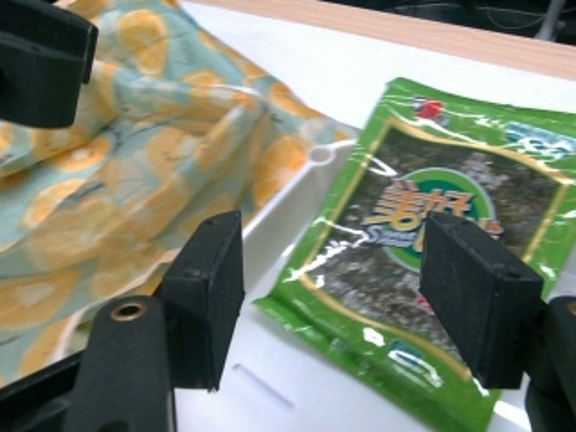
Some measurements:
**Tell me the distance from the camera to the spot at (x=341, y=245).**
Roughly 18.9 cm

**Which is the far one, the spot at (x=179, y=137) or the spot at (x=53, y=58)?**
The spot at (x=179, y=137)

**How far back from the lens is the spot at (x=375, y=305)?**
Roughly 17.5 cm

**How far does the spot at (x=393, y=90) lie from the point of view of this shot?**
Roughly 20.2 cm

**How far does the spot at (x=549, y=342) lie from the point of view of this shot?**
Roughly 6.2 cm

